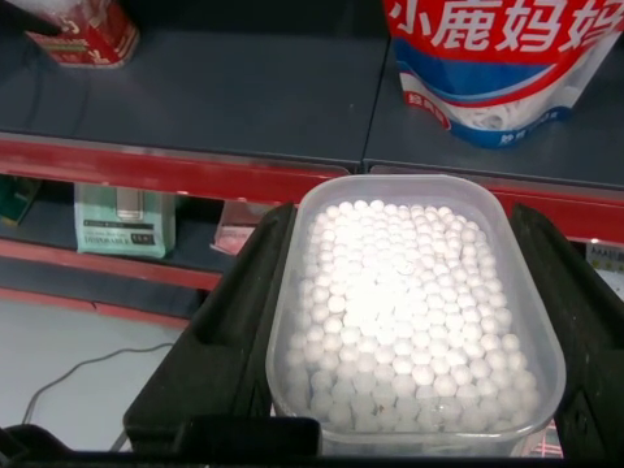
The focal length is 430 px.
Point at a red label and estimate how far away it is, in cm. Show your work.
Location: (518, 31)
Endpoints: (390, 31), (618, 31)
Apparent span = 618 - 390 = 228 px
Actual span ≈ 13.2 cm
Distance = focal length × actual span / apparent span = 430 × 13.2 / 228 = 24.9 cm
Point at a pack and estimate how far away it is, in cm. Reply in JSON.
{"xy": [501, 57], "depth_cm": 24.9}
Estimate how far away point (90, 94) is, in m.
0.377
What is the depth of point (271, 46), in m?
0.374
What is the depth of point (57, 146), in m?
0.363
